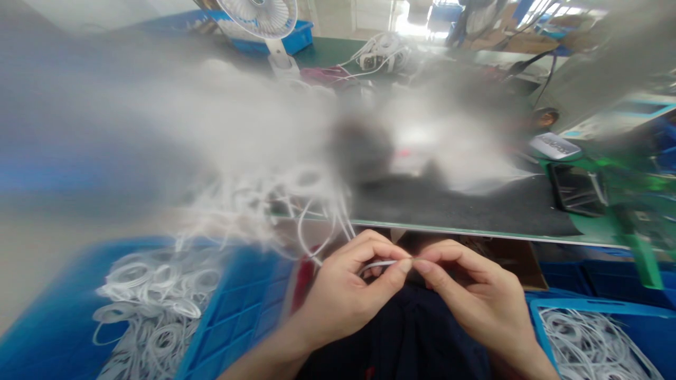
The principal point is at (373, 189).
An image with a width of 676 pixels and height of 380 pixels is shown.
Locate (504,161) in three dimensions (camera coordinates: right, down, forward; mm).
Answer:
(295, -85, 373)

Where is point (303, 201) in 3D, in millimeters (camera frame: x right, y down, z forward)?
(-128, 28, 302)

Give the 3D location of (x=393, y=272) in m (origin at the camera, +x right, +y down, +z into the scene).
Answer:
(0.019, 0.104, 0.158)

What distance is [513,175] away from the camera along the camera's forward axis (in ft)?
1.17

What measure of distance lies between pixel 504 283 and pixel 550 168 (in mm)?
419

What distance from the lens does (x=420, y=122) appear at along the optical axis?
44.8 cm

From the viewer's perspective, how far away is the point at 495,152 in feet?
1.27

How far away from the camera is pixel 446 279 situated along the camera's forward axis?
0.510 feet

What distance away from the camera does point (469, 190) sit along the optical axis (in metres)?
0.34

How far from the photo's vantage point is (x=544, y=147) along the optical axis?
16.22 inches

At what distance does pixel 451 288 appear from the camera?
15.0cm

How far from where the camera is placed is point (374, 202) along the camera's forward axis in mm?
312

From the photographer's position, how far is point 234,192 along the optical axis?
0.31m
